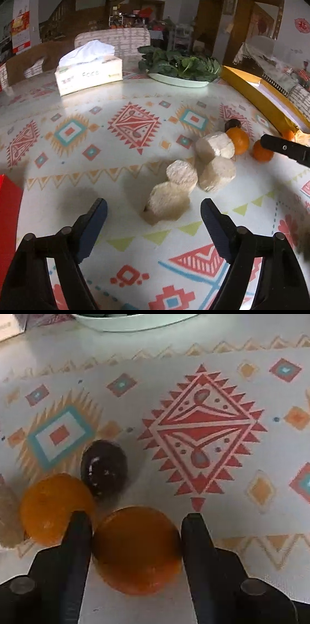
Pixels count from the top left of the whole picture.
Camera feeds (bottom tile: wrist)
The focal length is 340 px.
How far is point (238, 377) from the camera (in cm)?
21.5
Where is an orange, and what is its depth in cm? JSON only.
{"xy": [136, 549], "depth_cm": 10.9}
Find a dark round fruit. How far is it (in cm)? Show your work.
Pixel: (103, 467)
Edge pixels: (104, 440), (104, 502)
Span in the image = 502 - 440 = 62 px
Real span ≈ 3.2 cm
Distance = focal length · real span / span in the image = 340 · 3.2 / 62 = 17.5 cm
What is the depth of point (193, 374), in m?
0.230
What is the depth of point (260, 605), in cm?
6.8
